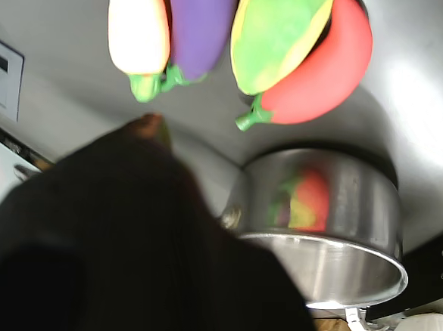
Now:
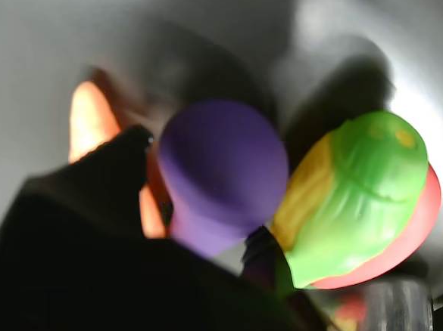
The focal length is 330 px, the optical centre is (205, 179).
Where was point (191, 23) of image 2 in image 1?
out of view
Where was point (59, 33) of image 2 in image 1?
out of view
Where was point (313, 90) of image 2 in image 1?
out of view
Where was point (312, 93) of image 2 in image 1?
out of view
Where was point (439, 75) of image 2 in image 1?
out of view
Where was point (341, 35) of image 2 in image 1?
out of view
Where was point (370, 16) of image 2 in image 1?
out of view
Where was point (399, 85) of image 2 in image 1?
out of view
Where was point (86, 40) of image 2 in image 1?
out of view
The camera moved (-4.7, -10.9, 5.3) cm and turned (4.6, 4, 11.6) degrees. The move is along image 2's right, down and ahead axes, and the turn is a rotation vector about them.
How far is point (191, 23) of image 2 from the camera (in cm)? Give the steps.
In image 1: out of view, so can't triangulate
Depth ≈ 11.4 cm
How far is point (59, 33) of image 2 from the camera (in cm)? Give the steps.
In image 1: out of view, so can't triangulate
Depth ≈ 11.9 cm
